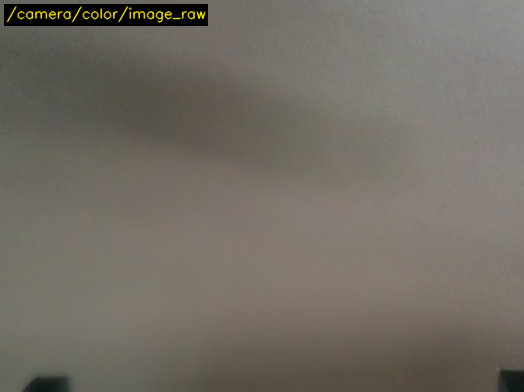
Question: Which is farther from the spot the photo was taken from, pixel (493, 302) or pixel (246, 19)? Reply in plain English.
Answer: Pixel (493, 302) is deeper.

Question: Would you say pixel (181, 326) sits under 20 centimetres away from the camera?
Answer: No

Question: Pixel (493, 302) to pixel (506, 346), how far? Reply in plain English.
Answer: Roughly 2.7 centimetres.

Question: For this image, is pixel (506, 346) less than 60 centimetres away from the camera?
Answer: Yes

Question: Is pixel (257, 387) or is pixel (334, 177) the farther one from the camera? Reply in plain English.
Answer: The more distant is pixel (257, 387).

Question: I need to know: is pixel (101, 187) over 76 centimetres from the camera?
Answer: No

